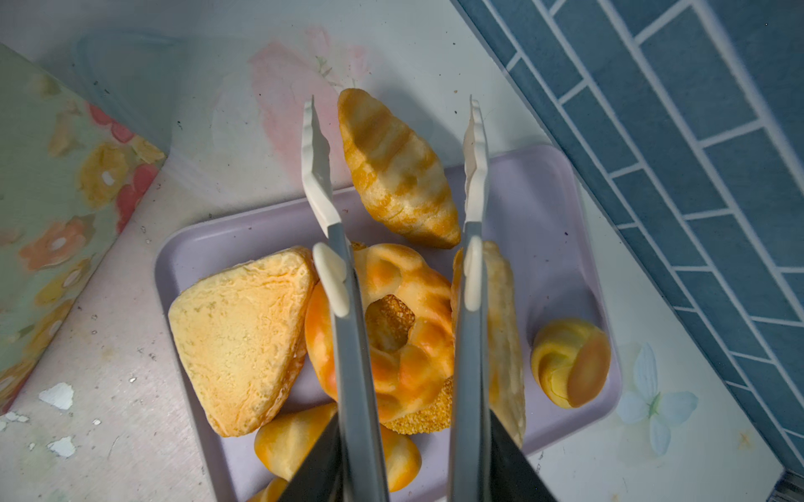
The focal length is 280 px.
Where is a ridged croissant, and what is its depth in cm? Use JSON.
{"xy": [395, 164], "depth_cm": 20.5}
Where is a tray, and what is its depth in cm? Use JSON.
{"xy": [534, 225], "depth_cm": 28.7}
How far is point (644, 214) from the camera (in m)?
0.291
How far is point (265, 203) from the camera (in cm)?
23.9
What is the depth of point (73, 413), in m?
0.209
